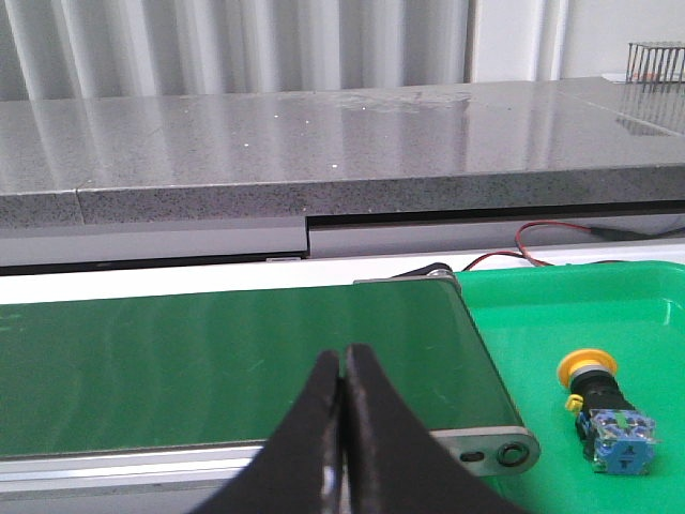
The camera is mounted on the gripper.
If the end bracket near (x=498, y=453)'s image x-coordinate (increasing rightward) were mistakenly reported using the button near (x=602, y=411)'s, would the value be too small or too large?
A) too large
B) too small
A
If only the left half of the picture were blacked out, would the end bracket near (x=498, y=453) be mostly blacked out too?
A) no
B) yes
A
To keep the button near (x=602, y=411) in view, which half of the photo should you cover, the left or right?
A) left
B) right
A
